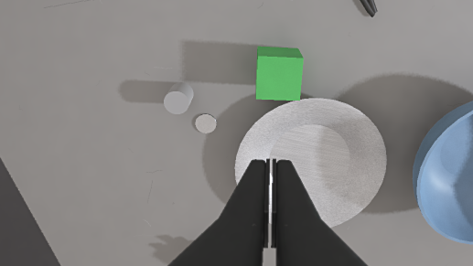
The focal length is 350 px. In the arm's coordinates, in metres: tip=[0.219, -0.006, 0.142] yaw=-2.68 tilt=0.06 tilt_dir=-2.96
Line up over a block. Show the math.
Block: at (278, 73)
Where the gripper would land: (261, 63)
Offset right in the picture ≈ 0.013 m
Offset up in the picture ≈ -0.008 m
Picture right, in the arm's axes = (cos(yaw), sin(yaw)) = (cos(-2.68), sin(-2.68)) = (-0.895, -0.445)
Picture up, in the arm's axes = (-sin(yaw), cos(yaw)) = (0.445, -0.895)
Move = offset right · picture right + offset up · picture up = 0.013 · (-0.895, -0.445) + (-0.008) · (0.445, -0.895) = (-0.015, 0.001) m
Target = tip + move = (0.219, -0.006) + (-0.015, 0.001) = (0.204, -0.005) m
Distance to move = √((-0.015)² + 0.001²) = 0.015 m
Lined up to begin with (within 0.02 m)? 0.015 < 0.02, so yes
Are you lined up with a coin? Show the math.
Coin: at (206, 123)
Where the gripper would land: (261, 63)
Offset right in the picture ≈ -0.050 m
Offset up in the picture ≈ -0.066 m
Picture right, in the arm's axes = (cos(yaw), sin(yaw)) = (cos(-2.68), sin(-2.68)) = (-0.895, -0.445)
Picture up, in the arm's axes = (-sin(yaw), cos(yaw)) = (0.445, -0.895)
Move = offset right · picture right + offset up · picture up = -0.050 · (-0.895, -0.445) + (-0.066) · (0.445, -0.895) = (0.015, 0.081) m
Target = tip + move = (0.219, -0.006) + (0.015, 0.081) = (0.234, 0.075) m
Distance to move = √(0.015² + 0.081²) = 0.082 m
Lined up (within 0.02 m)? 0.082 ≥ 0.02, so no
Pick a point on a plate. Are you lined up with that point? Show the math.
Plate: at (321, 154)
Where the gripper would land: (261, 63)
Offset right in the picture ≈ 0.058 m
Offset up in the picture ≈ -0.097 m
Picture right, in the arm's axes = (cos(yaw), sin(yaw)) = (cos(-2.68), sin(-2.68)) = (-0.895, -0.445)
Picture up, in the arm's axes = (-sin(yaw), cos(yaw)) = (0.445, -0.895)
Move = offset right · picture right + offset up · picture up = 0.058 · (-0.895, -0.445) + (-0.097) · (0.445, -0.895) = (-0.095, 0.061) m
Target = tip + move = (0.219, -0.006) + (-0.095, 0.061) = (0.124, 0.055) m
Distance to move = √((-0.095)² + 0.061²) = 0.113 m
Lined up (within 0.02 m)? 0.113 ≥ 0.02, so no
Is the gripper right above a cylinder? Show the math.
Cylinder: at (178, 98)
Where the gripper would land: (261, 63)
Offset right in the picture ≈ -0.067 m
Offset up in the picture ≈ -0.032 m
Picture right, in the arm's axes = (cos(yaw), sin(yaw)) = (cos(-2.68), sin(-2.68)) = (-0.895, -0.445)
Picture up, in the arm's axes = (-sin(yaw), cos(yaw)) = (0.445, -0.895)
Move = offset right · picture right + offset up · picture up = -0.067 · (-0.895, -0.445) + (-0.032) · (0.445, -0.895) = (0.046, 0.058) m
Target = tip + move = (0.219, -0.006) + (0.046, 0.058) = (0.265, 0.052) m
Distance to move = √(0.046² + 0.058²) = 0.074 m
Lined up (within 0.02 m)? 0.074 ≥ 0.02, so no
